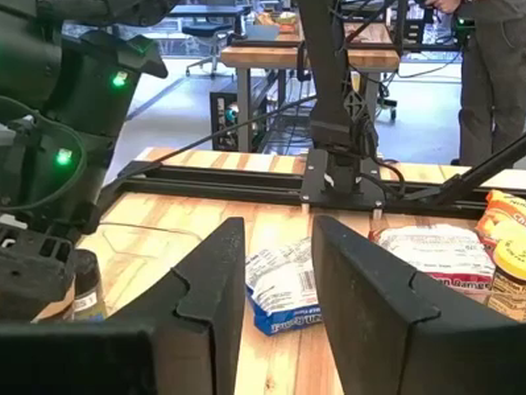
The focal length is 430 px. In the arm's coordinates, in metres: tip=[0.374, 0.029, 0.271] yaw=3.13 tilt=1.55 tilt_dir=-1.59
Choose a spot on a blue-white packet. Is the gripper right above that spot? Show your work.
Blue-white packet: pixel (280, 296)
Where the gripper would land: below the picture
Offset right in the picture: about 0.019 m
Offset up in the picture: about 0.260 m
Picture right, in the arm's axes = (cos(yaw), sin(yaw)) = (cos(3.13), sin(3.13)) = (-1.000, 0.012)
Picture up, in the arm's axes = (-sin(yaw), cos(yaw)) = (-0.012, -1.000)
Move = offset right * picture right + offset up * picture up = 0.019 * (-1.000, 0.012) + 0.260 * (-0.012, -1.000) = (-0.022, -0.260) m
Target = tip + move = (0.374, 0.029) + (-0.022, -0.260) = (0.352, -0.231) m
Distance to move = sqrt((-0.022)^2 + (-0.260)^2) = 0.261 m
Lined up (within 0.02 m)? 0.261 >= 0.02, so no
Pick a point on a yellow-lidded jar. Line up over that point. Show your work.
Yellow-lidded jar: pixel (521, 276)
Where the gripper would land: below the picture
Offset right in the picture: about 0.224 m
Offset up in the picture: about 0.210 m
Picture right, in the arm's axes = (cos(yaw), sin(yaw)) = (cos(3.13), sin(3.13)) = (-1.000, 0.012)
Picture up, in the arm's axes = (-sin(yaw), cos(yaw)) = (-0.012, -1.000)
Move = offset right * picture right + offset up * picture up = 0.224 * (-1.000, 0.012) + 0.210 * (-0.012, -1.000) = (-0.227, -0.207) m
Target = tip + move = (0.374, 0.029) + (-0.227, -0.207) = (0.147, -0.178) m
Distance to move = sqrt((-0.227)^2 + (-0.207)^2) = 0.307 m
Lined up already (within 0.02 m)? 0.307 >= 0.02, so no
